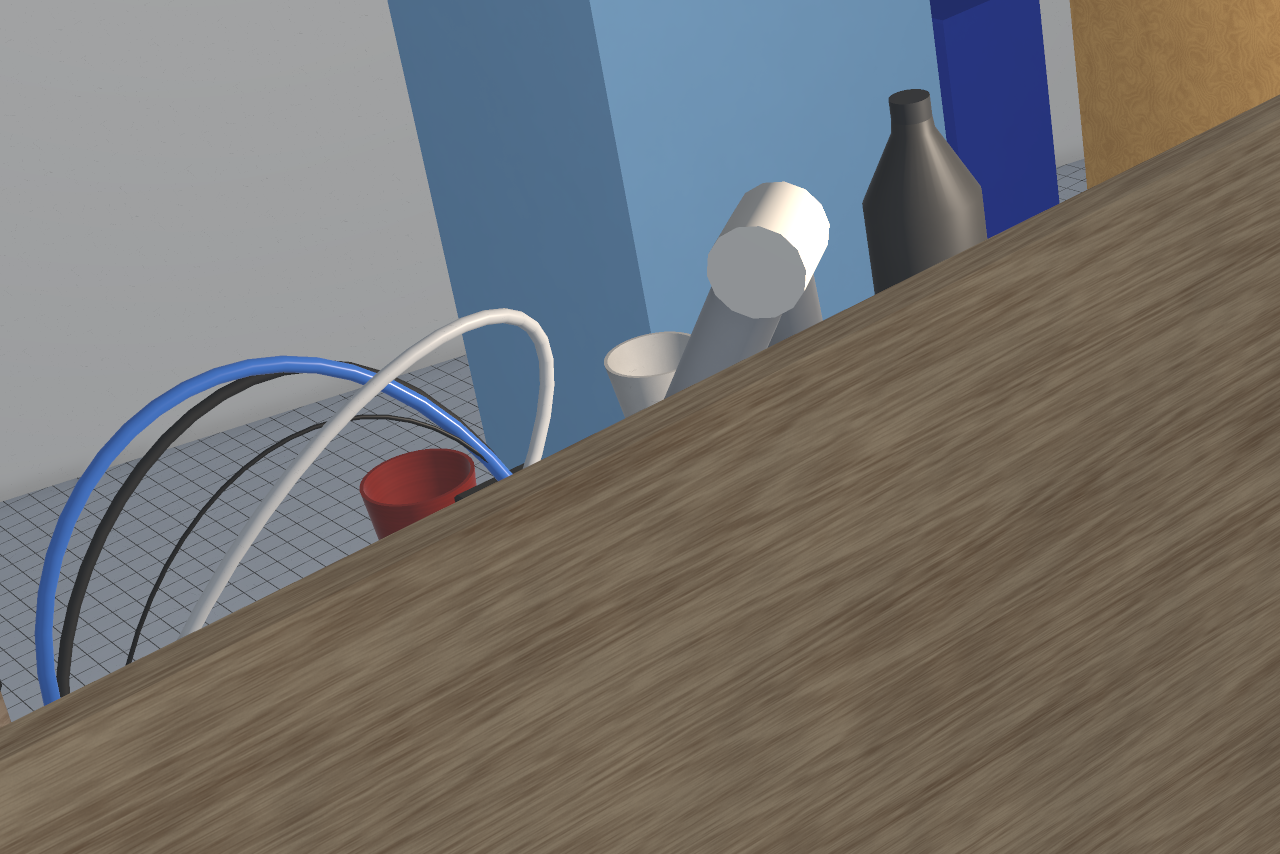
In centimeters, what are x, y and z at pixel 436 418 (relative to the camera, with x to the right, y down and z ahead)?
(-14.0, -0.6, 170.1)

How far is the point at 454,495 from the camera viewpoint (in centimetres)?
178.6

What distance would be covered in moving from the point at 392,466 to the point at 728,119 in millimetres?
1337

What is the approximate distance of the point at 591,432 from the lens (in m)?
3.341

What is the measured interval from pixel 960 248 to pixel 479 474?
7.433ft

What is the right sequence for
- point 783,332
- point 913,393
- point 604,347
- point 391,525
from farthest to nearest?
1. point 604,347
2. point 391,525
3. point 783,332
4. point 913,393

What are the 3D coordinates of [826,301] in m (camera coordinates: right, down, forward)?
(0.247, -0.166, 3.270)

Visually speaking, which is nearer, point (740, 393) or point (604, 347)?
point (740, 393)

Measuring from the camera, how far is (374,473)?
1836 millimetres

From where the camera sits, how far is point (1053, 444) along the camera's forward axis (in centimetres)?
110.0

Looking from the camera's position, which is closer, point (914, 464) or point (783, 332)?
point (914, 464)

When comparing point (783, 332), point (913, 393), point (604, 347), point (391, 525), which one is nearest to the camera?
point (913, 393)

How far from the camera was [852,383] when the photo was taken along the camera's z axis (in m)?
1.015

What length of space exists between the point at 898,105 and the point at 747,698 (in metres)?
0.827

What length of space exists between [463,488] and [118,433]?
31.1 centimetres

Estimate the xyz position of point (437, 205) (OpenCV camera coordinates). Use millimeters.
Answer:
(-282, -309, 3438)

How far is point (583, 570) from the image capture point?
0.956 m

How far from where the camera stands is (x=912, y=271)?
5.892ft

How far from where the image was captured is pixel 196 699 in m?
0.866

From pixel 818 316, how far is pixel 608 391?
5.508 feet

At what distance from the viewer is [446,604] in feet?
3.020

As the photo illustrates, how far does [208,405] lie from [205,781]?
78.9cm

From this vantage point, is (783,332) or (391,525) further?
(391,525)
